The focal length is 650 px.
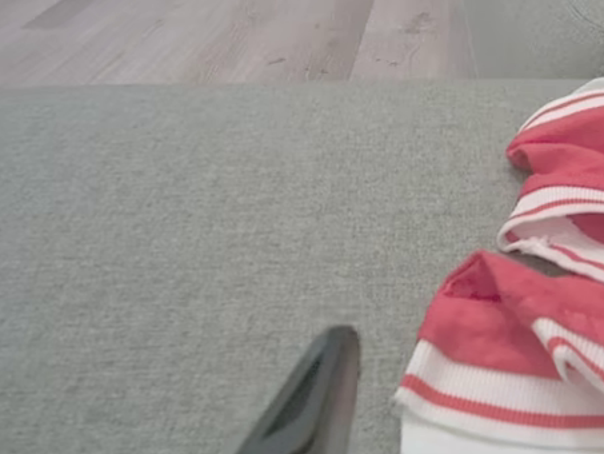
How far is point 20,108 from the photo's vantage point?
35.1 centimetres

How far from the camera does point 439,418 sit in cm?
13.7

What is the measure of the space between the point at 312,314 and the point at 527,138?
0.101m

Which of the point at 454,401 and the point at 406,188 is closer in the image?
the point at 454,401

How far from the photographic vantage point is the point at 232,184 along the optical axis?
0.246 metres

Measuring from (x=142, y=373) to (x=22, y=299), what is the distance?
0.056 meters

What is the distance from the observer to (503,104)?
0.908 feet

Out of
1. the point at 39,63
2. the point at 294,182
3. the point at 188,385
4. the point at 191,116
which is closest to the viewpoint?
the point at 188,385

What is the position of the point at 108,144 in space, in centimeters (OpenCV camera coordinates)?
(-7.4, -3.2, 29.5)

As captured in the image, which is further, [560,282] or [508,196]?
[508,196]

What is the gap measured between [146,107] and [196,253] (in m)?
0.136

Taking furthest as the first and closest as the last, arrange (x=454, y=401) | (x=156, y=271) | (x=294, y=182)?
(x=294, y=182) > (x=156, y=271) > (x=454, y=401)

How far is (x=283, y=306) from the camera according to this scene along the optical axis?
0.182m

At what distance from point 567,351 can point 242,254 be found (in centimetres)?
10.9

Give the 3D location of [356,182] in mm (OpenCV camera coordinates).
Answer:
(19, -16, 233)

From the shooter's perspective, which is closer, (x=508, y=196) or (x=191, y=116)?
(x=508, y=196)

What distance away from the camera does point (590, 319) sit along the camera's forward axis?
0.133m

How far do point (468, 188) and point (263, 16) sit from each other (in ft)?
4.623

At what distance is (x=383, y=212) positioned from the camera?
0.213 meters

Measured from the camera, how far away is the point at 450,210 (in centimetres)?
20.8

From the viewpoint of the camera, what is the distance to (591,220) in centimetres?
17.2

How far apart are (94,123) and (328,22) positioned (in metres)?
1.252

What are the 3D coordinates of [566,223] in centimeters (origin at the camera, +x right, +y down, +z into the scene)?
(7.4, -0.2, 17.7)
